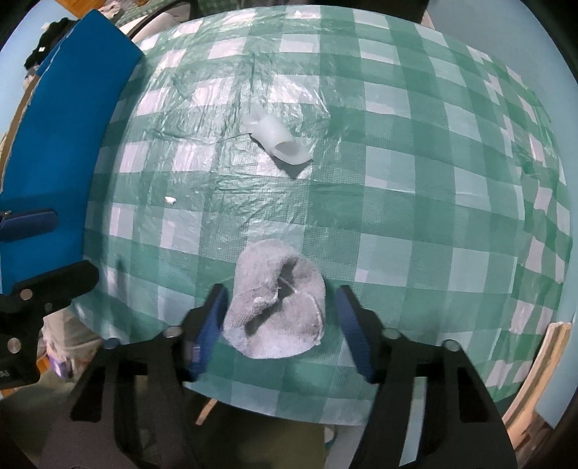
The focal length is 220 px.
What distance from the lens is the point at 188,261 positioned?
14.8cm

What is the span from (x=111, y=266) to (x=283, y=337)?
0.172 metres

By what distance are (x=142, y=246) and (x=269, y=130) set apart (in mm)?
131

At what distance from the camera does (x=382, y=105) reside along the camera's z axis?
129mm

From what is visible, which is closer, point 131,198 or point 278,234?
point 278,234

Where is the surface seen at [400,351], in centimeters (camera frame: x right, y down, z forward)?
(4.3, 4.2, 6.2)

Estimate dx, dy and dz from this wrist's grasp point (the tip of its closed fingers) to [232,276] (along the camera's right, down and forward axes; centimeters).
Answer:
(-3.2, -0.8, 1.3)

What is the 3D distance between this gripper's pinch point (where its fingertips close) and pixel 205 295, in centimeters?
5.6

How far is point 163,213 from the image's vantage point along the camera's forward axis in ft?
0.503

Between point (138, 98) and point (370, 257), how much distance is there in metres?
0.261

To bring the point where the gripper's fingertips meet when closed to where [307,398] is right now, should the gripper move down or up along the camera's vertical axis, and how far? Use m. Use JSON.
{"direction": "down", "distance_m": 0.084}

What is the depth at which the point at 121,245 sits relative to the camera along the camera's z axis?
0.526ft

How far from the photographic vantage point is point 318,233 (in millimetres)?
134

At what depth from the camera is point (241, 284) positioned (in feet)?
0.326

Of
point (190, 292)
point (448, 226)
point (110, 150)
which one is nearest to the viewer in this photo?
point (448, 226)

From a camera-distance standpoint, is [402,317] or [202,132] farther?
[202,132]

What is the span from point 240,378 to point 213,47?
0.293m

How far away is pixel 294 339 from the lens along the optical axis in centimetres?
9.2

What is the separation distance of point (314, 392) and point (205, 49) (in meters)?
0.315

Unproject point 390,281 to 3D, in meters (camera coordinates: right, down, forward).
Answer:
(0.069, 0.030, 0.125)

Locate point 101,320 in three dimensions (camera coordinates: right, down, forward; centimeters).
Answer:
(-18.6, 9.1, 16.4)

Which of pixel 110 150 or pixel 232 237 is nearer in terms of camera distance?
pixel 232 237

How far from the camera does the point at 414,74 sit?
0.407 ft

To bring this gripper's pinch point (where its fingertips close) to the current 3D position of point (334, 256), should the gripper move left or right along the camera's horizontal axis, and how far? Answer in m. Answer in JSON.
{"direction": "right", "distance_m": 0.032}

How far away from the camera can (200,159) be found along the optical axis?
5.89 inches

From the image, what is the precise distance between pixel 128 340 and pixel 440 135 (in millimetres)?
316

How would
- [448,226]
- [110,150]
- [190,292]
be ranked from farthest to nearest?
1. [110,150]
2. [190,292]
3. [448,226]
